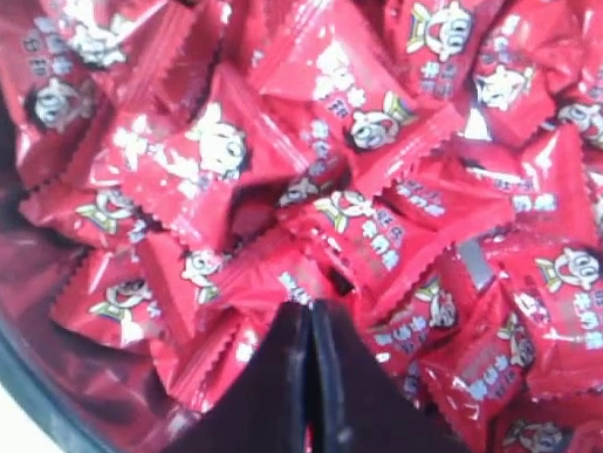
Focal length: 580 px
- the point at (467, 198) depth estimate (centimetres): 13.7
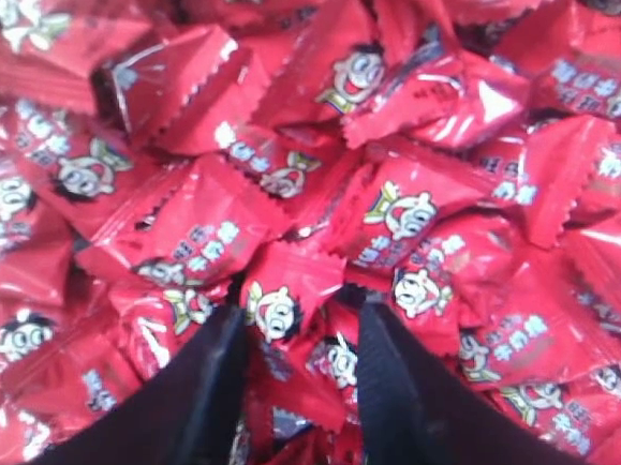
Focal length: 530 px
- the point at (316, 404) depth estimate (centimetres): 12.6
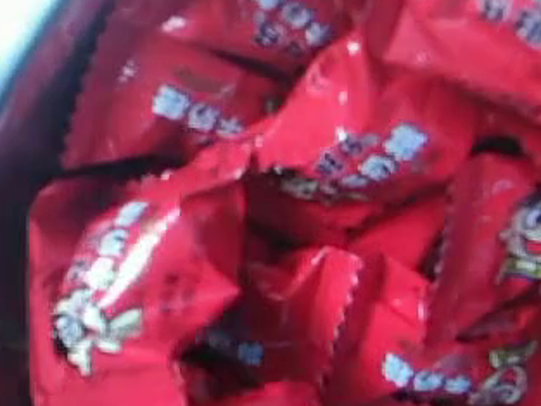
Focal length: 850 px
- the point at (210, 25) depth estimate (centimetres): 11.2
